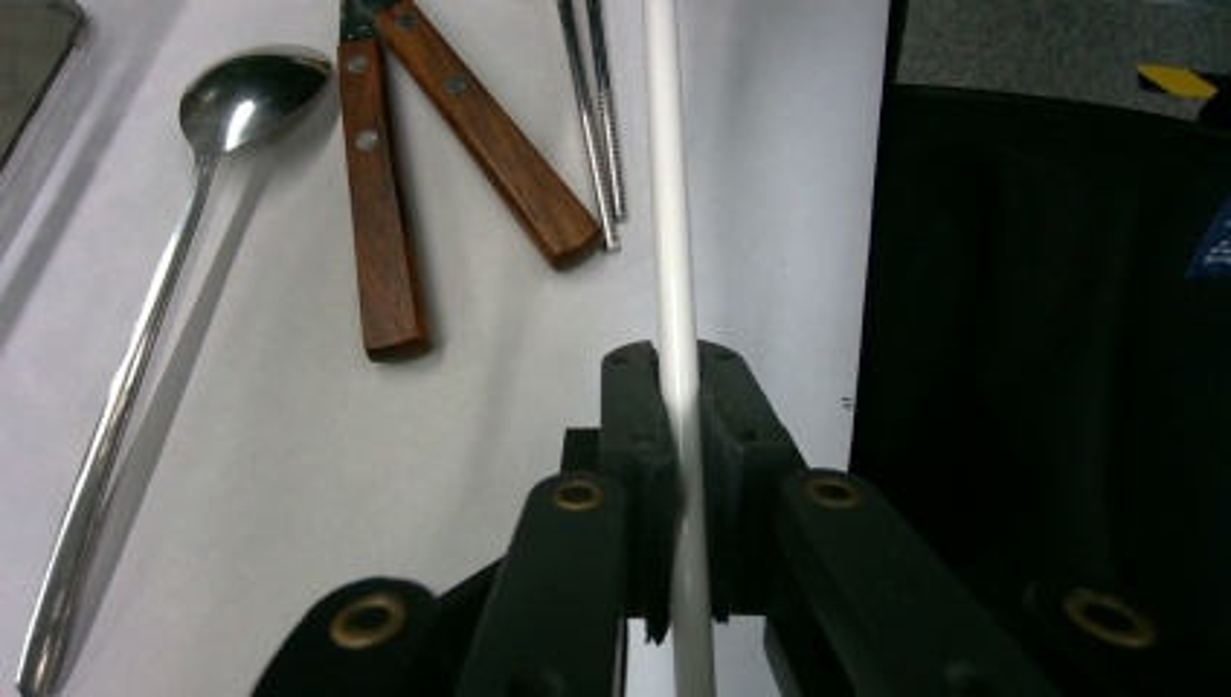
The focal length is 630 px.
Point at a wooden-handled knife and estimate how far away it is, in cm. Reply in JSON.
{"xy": [553, 216], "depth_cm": 15.9}
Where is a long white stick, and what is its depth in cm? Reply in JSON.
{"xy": [669, 178], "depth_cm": 10.3}
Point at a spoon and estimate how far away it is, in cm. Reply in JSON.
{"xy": [259, 88], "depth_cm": 17.7}
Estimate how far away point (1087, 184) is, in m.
0.253
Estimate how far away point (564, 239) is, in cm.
15.8
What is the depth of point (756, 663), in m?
0.129
